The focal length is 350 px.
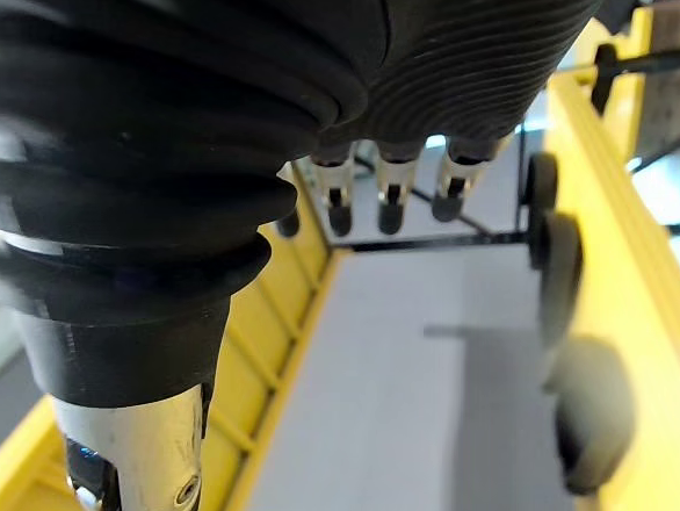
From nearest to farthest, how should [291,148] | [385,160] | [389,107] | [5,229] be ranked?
[5,229], [291,148], [389,107], [385,160]

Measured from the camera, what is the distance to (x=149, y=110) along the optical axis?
0.048m

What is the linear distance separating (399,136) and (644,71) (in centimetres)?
99.3

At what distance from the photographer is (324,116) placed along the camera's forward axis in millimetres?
70

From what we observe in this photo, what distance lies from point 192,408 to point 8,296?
5.1 centimetres

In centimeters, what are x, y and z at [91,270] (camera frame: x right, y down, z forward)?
(-3.8, 0.2, 5.4)

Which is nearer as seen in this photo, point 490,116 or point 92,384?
point 92,384

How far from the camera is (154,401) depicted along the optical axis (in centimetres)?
7.7

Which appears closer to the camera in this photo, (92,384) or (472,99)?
(92,384)

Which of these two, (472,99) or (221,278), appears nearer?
(221,278)

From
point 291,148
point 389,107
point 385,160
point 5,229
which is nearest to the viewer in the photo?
point 5,229

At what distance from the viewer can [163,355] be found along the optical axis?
0.071 metres

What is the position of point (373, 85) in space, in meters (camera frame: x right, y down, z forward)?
(0.008, -0.038, 0.082)

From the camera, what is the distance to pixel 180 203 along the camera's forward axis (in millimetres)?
54

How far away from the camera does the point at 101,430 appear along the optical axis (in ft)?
0.251

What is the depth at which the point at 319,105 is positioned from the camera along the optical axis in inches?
2.64

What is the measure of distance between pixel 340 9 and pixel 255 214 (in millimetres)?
37

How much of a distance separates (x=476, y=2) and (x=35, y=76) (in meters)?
0.074

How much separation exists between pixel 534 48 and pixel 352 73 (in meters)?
0.050

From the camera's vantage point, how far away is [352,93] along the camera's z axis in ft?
0.235

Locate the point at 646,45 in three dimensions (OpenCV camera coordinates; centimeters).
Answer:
(94.5, -64.4, 109.9)

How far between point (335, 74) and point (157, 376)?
0.230ft

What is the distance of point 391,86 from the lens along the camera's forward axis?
0.300 feet
